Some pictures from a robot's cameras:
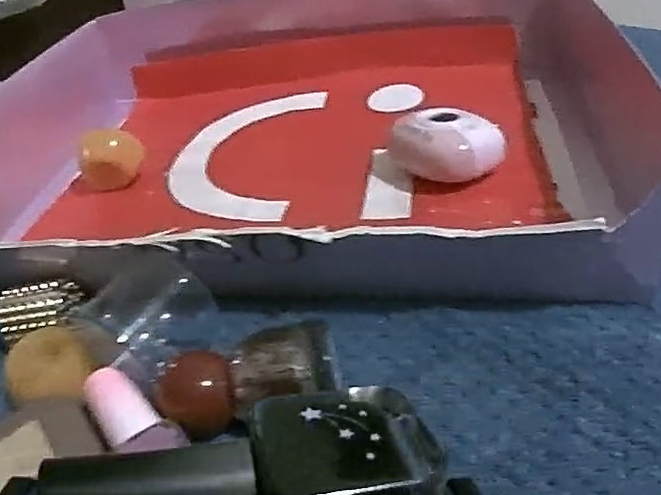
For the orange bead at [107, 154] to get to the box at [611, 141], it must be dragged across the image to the right.
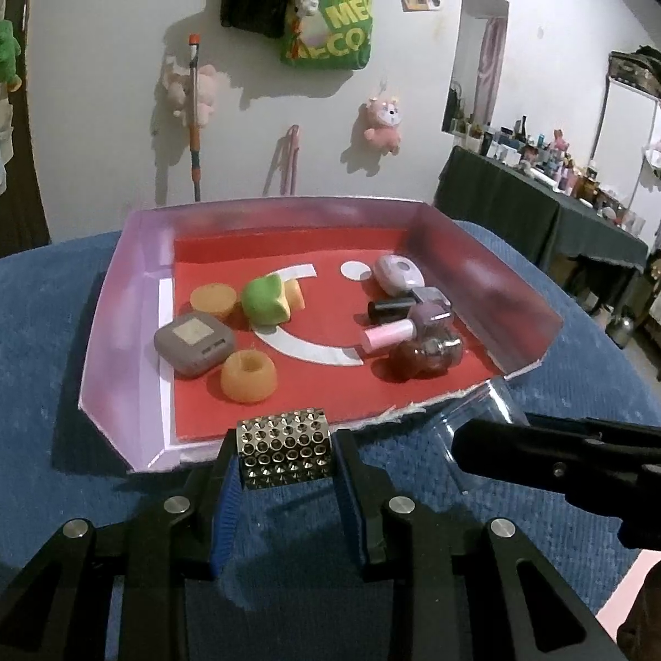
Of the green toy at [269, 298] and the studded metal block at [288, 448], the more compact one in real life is the studded metal block.
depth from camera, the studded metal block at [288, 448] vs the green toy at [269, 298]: closer
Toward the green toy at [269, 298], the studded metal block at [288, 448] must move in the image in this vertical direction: up.
